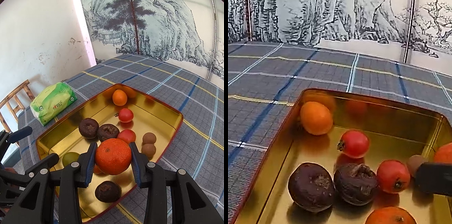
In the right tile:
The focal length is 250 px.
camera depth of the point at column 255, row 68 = 48.1 cm
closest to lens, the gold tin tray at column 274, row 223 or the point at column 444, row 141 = the gold tin tray at column 274, row 223
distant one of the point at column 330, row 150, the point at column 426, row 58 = the point at column 426, row 58
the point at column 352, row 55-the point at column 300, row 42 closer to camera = the point at column 352, row 55
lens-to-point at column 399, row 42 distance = 75.6 cm
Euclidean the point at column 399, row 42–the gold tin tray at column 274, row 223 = 70.2 cm
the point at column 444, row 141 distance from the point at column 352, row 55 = 41.5 cm
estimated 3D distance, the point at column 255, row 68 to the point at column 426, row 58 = 54.6 cm
